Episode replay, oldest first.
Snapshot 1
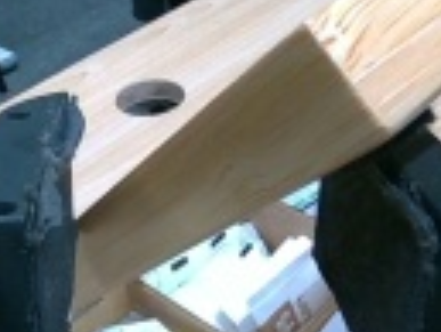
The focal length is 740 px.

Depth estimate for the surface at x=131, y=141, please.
48.6 cm
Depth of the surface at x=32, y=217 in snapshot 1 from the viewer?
8.1 cm
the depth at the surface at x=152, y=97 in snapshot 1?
53.1 cm
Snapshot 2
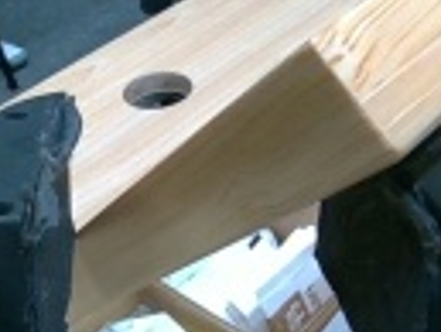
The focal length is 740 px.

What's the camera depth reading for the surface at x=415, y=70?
7.8 cm
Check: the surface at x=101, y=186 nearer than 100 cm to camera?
yes
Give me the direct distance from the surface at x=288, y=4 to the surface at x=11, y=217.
56.3 cm
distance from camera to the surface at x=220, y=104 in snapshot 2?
50.8 cm
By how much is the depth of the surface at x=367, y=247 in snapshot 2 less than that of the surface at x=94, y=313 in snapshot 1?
17.6 cm
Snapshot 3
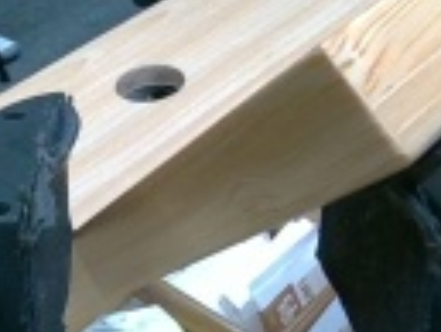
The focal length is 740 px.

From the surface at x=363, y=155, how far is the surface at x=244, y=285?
20.6 cm
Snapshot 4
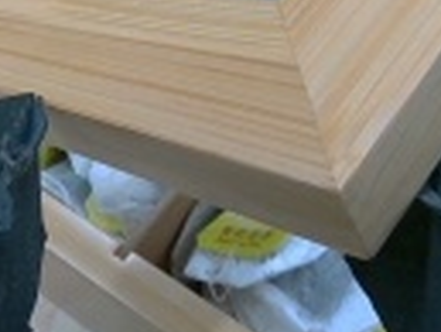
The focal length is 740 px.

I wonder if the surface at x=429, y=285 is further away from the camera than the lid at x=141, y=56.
no
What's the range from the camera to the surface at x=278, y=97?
9.6 cm
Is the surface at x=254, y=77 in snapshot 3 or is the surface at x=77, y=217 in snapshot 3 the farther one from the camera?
the surface at x=254, y=77 in snapshot 3
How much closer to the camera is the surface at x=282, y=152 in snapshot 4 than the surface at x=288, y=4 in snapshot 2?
52.8 cm
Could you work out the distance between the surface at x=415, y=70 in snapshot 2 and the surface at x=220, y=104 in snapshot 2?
43.2 cm
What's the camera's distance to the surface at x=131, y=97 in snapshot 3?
51.6 cm
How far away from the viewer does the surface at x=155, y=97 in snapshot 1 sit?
53.0 cm
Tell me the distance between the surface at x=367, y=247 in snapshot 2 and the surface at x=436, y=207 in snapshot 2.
1.5 cm
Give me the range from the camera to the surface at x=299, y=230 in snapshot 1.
30.7 cm
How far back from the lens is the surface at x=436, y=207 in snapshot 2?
8.2 cm
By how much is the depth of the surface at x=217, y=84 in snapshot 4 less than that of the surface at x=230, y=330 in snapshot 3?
15.1 cm
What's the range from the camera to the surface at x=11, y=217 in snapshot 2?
7.8 cm
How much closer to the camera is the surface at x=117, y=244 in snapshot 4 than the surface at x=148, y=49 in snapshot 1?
41.3 cm
